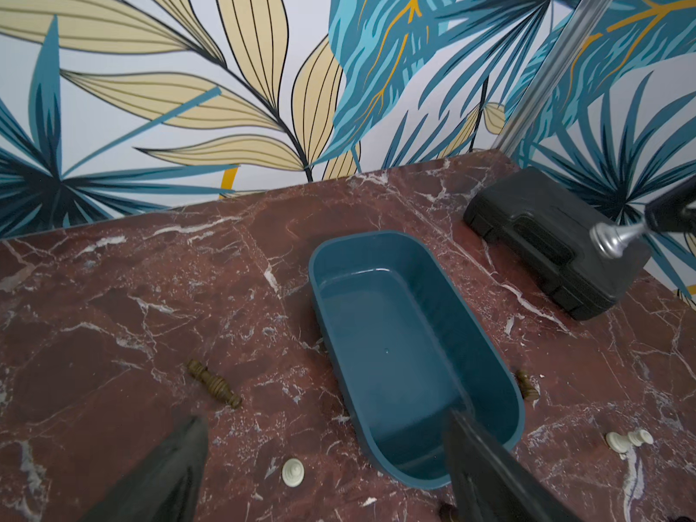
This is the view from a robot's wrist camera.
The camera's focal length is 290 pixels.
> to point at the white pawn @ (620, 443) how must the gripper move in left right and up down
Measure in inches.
13.2 inches right, then 9.3 inches down
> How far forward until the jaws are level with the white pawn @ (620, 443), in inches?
~5.7 inches
